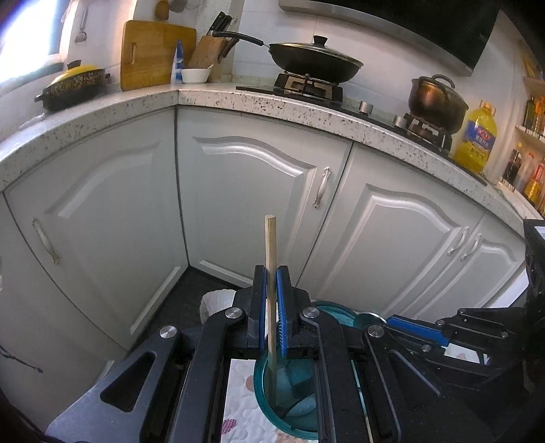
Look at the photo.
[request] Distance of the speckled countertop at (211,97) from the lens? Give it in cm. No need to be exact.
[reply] 40
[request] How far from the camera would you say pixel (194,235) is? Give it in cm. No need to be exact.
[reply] 74
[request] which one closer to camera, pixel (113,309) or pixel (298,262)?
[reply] pixel (113,309)
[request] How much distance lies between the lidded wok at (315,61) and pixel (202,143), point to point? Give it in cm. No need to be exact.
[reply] 41
